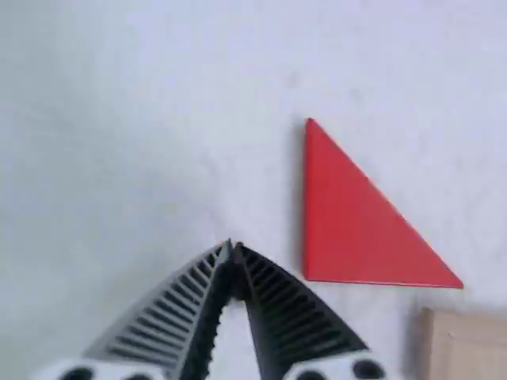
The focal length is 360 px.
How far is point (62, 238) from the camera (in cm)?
14.1
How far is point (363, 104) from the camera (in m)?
0.158
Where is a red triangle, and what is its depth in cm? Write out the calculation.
Location: (360, 241)
Opposite edges: (305, 276), (387, 201)
Size in the image = sqrt((387 - 305)^2 + (276 - 201)^2) = 111 px
True size ≈ 4.5 cm
Distance from the camera = focal length * true size / size in the image = 360 * 4.5 / 111 = 14.6 cm
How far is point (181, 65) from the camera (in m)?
0.152
